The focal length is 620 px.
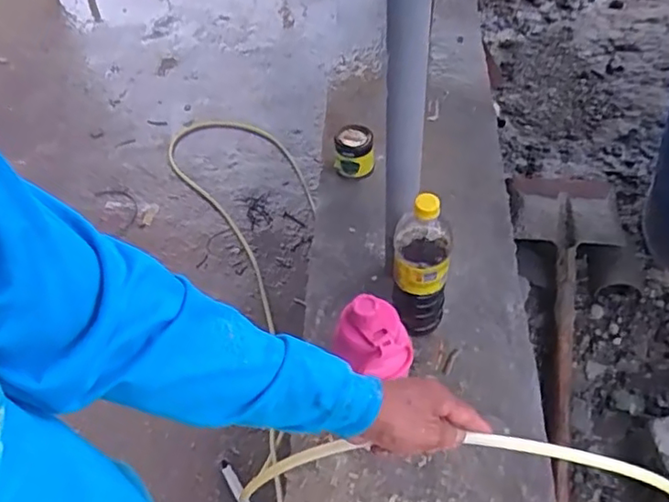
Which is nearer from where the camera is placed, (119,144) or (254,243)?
(254,243)

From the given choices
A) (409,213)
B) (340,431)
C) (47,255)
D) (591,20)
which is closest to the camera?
(47,255)

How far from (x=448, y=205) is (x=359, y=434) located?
676 millimetres

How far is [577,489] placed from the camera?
1.098m

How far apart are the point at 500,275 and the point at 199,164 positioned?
115.2cm

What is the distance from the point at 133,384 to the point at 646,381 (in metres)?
1.062

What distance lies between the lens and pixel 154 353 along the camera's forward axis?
404 millimetres

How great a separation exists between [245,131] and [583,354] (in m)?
1.245

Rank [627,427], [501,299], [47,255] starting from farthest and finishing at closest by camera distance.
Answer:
[627,427]
[501,299]
[47,255]

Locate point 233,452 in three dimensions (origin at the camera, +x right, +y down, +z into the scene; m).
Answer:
(-0.221, 0.441, 1.340)

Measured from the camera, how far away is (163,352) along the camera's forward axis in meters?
0.406

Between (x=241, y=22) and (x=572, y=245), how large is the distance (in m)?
1.630

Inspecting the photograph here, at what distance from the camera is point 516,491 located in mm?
803

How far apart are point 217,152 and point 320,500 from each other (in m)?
1.332

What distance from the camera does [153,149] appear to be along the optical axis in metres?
1.967

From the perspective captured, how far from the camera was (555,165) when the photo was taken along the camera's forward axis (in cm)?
159.5

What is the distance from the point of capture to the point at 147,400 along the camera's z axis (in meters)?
0.421

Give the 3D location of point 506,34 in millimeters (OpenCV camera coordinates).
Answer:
(548, -691, 1991)

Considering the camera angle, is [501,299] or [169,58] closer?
[501,299]

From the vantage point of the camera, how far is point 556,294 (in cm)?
127.6

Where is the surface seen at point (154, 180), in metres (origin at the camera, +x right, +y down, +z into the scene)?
(-0.560, -0.220, 1.891)

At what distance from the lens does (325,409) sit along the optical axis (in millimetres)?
484

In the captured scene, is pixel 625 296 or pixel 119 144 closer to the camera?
pixel 625 296
